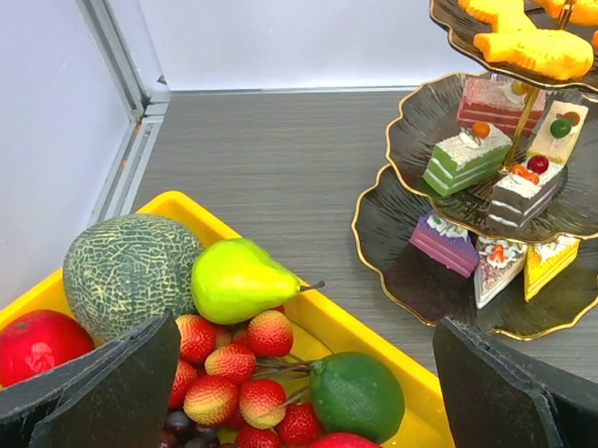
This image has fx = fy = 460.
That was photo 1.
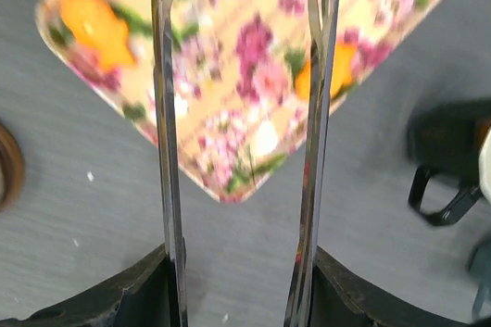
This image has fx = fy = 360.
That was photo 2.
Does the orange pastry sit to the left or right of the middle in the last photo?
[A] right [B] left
[B] left
